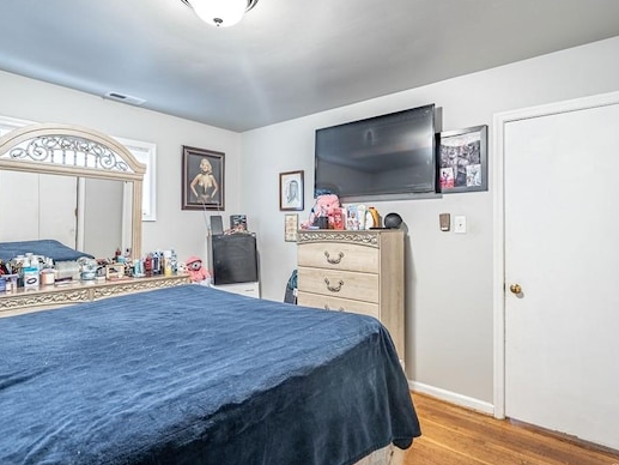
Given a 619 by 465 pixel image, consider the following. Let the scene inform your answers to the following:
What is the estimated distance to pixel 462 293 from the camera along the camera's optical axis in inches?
106

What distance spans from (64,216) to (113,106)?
1.11 metres

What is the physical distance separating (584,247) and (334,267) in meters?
1.66

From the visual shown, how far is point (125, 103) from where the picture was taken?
126 inches

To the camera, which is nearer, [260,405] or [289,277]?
[260,405]

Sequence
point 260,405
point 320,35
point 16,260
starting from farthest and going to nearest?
point 16,260
point 320,35
point 260,405

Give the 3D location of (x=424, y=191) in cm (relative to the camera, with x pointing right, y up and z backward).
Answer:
(90, 32, -277)

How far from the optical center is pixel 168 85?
109 inches

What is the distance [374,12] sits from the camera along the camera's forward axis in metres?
1.84

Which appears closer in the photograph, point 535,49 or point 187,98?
point 535,49

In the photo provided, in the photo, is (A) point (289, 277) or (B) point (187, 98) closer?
(B) point (187, 98)

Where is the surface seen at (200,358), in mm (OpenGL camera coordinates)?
(-352, -407, -1133)

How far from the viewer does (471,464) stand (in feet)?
6.58

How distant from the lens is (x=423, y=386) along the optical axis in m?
2.90

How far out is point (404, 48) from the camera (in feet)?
7.34

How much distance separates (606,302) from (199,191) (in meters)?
3.52

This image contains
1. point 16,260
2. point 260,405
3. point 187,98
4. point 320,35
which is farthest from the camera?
point 187,98

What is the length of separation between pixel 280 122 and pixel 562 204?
8.75 ft

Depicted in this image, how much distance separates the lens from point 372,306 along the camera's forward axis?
266 centimetres

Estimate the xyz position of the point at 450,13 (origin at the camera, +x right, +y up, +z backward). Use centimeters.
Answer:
(75, 116, -187)

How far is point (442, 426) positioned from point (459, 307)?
83 cm

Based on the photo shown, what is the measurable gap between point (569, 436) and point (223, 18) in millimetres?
3158

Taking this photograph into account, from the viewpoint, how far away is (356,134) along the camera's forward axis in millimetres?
3172
